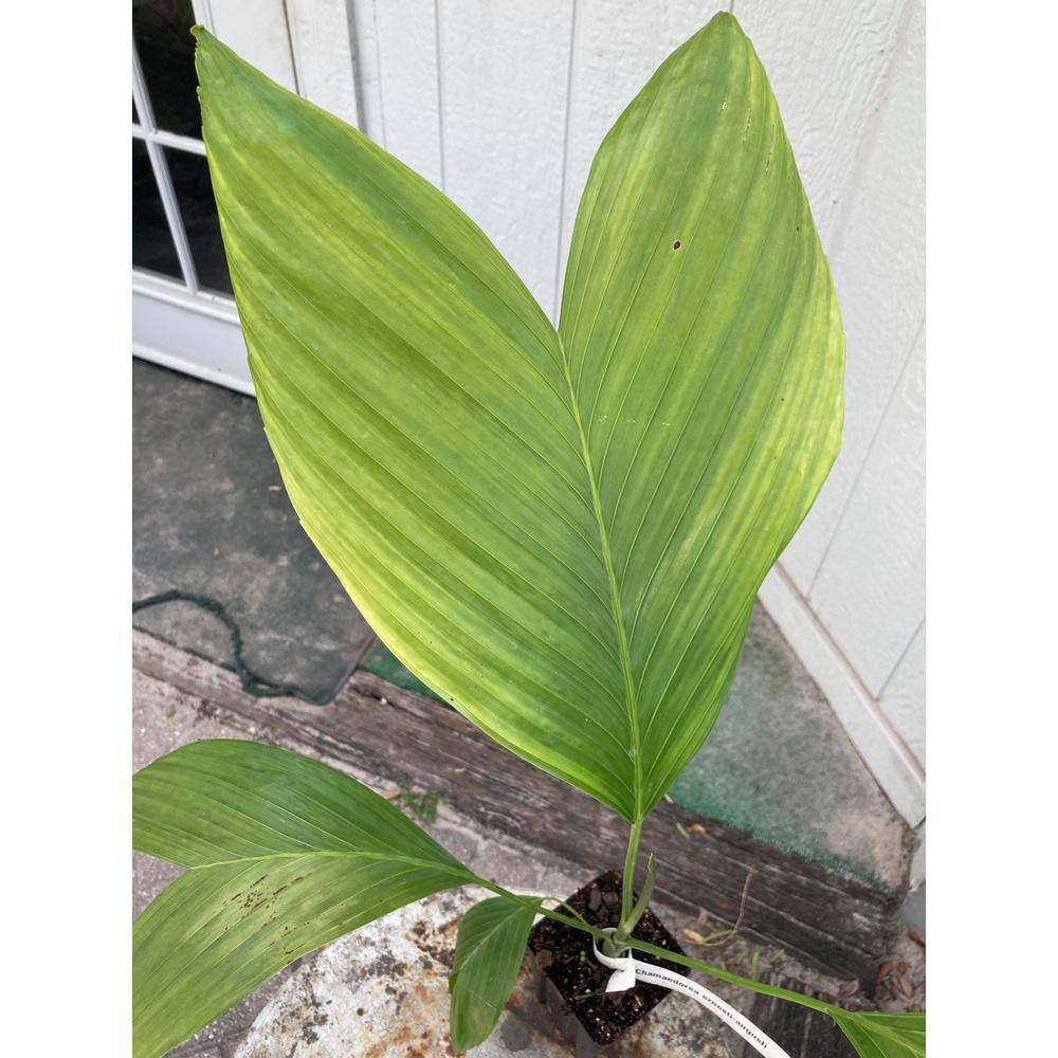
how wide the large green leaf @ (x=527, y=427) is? Approx. 27.4 centimetres
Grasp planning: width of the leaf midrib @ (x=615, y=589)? Approx. 0.4 centimetres
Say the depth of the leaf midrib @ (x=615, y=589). Approx. 72.0 centimetres
